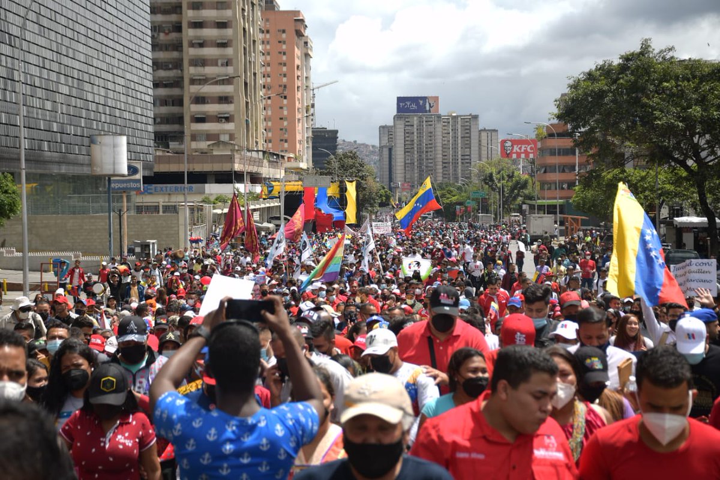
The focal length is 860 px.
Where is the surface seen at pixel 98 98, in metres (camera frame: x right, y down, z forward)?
(-17.41, -9.43, 57.16)

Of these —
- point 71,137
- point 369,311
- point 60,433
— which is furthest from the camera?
point 71,137

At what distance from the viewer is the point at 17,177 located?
1855 inches

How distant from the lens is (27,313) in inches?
442

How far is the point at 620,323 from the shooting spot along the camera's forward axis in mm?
7816

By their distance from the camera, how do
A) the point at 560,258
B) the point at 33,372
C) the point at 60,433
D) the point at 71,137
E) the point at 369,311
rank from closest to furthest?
1. the point at 60,433
2. the point at 33,372
3. the point at 369,311
4. the point at 560,258
5. the point at 71,137

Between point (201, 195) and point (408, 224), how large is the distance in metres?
48.8

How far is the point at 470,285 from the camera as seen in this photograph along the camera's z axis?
61.4ft

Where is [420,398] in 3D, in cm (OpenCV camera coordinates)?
(35, 93, 503)

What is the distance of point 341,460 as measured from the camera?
3100mm

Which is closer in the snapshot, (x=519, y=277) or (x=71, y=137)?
(x=519, y=277)

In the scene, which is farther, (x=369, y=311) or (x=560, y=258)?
(x=560, y=258)

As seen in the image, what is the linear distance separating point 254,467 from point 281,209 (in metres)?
38.4

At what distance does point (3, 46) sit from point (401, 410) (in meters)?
44.4

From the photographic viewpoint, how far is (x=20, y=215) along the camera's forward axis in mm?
44344

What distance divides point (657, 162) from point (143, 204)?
43.6 m

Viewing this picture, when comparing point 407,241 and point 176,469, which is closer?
point 176,469

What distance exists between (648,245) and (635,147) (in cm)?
2296

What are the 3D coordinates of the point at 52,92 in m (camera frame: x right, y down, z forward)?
(-17.83, -8.54, 49.84)

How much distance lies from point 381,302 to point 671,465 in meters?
11.0

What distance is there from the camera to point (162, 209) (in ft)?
196

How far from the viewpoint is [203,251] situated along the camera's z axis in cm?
3481

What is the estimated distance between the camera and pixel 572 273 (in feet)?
61.0
